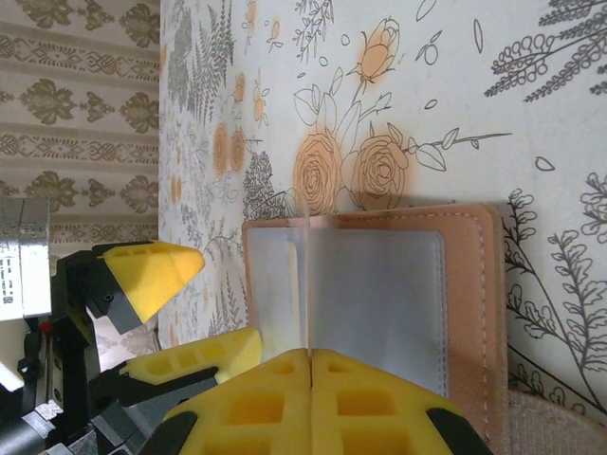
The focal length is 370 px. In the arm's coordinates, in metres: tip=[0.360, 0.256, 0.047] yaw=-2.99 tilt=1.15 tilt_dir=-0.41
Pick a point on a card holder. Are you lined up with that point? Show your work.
Card holder: pixel (401, 286)
Going straight down, the gripper lands at: (392, 353)
Error right in the picture ≈ 0.006 m
Error up in the picture ≈ 0.019 m
Picture right, in the arm's axes = (cos(yaw), sin(yaw)) = (cos(-2.99), sin(-2.99)) = (-0.989, -0.151)
Picture up, in the arm's axes = (-sin(yaw), cos(yaw)) = (0.151, -0.989)
Move = error right × picture right + error up × picture up = 0.006 × (-0.989, -0.151) + 0.019 × (0.151, -0.989) = (-0.003, -0.020) m
Target = tip + move = (0.360, 0.256) + (-0.003, -0.020) = (0.357, 0.236) m
Length of the move = √((-0.003)² + (-0.020)²) = 0.02022 m
Lined up (within 0.02 m)? 0.02022 ≥ 0.02, so no
